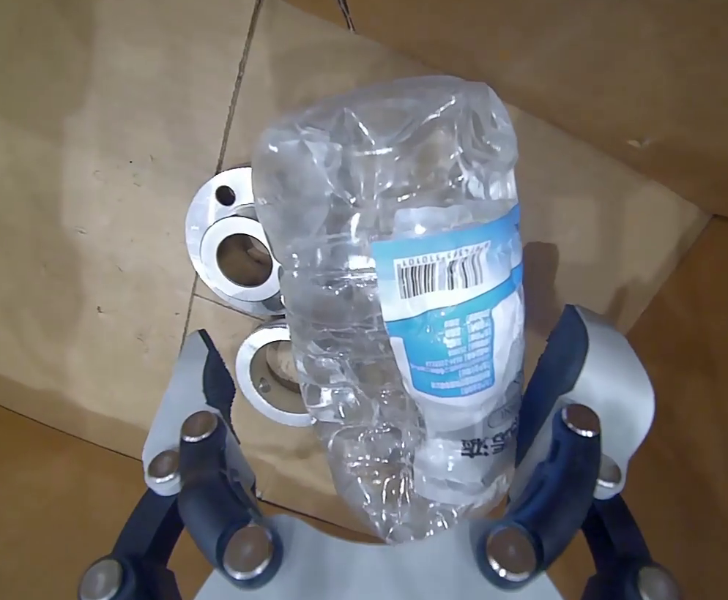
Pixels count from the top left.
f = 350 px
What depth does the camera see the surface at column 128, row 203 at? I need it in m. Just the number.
0.144
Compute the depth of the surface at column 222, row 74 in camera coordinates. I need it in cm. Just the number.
12.4
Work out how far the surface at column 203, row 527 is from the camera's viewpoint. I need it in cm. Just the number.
6.8
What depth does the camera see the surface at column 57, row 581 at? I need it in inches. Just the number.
5.5
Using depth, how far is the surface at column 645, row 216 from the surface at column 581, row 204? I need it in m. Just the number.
0.025
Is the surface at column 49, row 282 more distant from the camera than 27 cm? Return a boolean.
False
